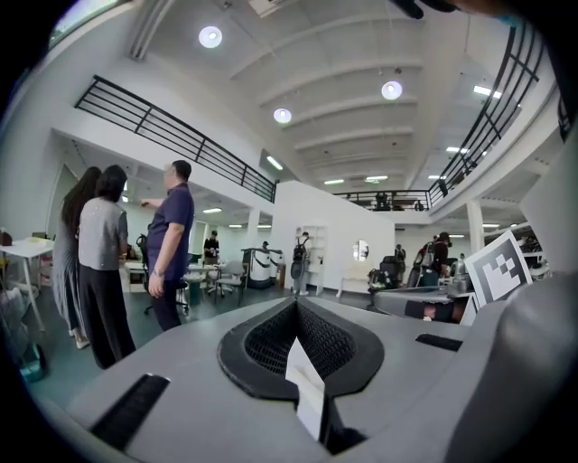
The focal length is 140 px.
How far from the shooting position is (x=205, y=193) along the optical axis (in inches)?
140.13

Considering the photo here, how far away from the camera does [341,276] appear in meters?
3.68

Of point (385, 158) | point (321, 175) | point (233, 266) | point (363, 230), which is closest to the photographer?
point (233, 266)

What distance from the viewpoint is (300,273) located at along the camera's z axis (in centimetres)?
352.7

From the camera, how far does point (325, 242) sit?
13.345 ft

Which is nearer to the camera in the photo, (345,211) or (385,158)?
(345,211)

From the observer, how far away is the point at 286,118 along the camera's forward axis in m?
3.54

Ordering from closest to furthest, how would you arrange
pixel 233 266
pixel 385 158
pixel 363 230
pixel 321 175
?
pixel 233 266 < pixel 363 230 < pixel 385 158 < pixel 321 175

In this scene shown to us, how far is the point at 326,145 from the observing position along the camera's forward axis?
19.290 feet

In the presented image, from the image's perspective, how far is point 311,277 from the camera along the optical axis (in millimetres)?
4114

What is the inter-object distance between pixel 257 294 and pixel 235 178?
340.7 centimetres

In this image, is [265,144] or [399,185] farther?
[399,185]

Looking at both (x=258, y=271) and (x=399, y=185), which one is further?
(x=399, y=185)

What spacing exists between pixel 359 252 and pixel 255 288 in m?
3.06

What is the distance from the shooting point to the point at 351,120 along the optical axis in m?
4.44

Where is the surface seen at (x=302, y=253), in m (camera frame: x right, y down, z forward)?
(0.273, 0.593, 3.643)

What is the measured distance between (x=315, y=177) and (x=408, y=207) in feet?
18.79

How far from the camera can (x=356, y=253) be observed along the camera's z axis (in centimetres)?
370.8

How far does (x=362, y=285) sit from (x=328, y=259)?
1.26 meters

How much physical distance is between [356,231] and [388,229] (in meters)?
0.95

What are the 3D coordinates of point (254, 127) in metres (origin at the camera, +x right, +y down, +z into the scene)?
(-1.410, -3.790, 4.205)

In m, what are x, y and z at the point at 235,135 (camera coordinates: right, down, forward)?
(-1.829, -3.069, 3.638)

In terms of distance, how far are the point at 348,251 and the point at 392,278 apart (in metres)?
1.48
